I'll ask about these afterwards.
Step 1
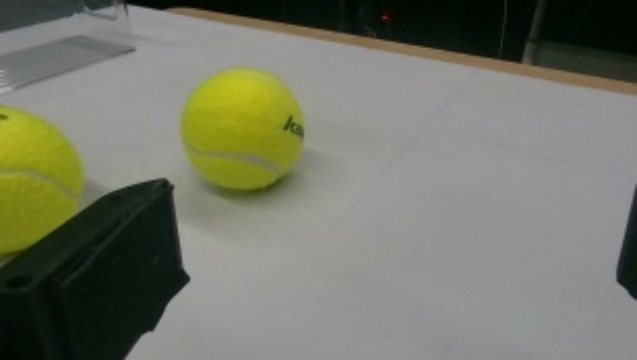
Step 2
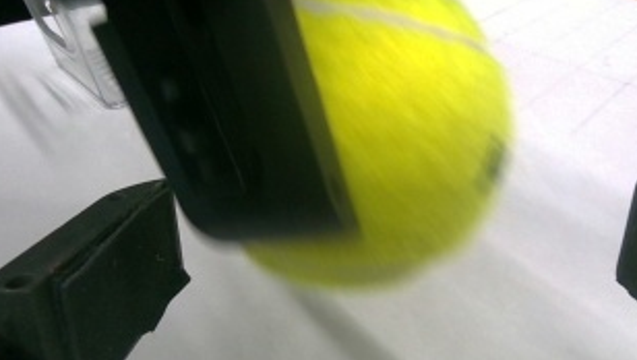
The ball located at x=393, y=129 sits 0.07 metres from the camera.
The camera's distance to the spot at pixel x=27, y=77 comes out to 0.30 metres.
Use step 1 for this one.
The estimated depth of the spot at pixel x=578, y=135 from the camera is 0.31 metres.
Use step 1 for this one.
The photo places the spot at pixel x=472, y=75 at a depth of 0.41 metres.
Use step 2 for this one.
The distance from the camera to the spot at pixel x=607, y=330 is 0.13 metres.
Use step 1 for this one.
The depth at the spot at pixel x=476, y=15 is 1.53 metres.
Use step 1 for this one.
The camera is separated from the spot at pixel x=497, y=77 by 0.40 metres.
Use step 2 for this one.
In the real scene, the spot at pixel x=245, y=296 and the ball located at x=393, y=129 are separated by 0.11 metres, point to point.
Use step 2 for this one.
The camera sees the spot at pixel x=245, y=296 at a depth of 0.16 metres.
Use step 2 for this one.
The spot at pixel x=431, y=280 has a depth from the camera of 0.16 metres.
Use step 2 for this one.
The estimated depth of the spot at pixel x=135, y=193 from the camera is 0.08 metres.
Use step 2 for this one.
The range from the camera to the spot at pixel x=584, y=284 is 0.15 metres.
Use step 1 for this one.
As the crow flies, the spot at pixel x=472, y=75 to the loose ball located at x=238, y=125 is 0.27 metres.
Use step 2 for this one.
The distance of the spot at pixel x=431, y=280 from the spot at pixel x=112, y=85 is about 0.21 metres.
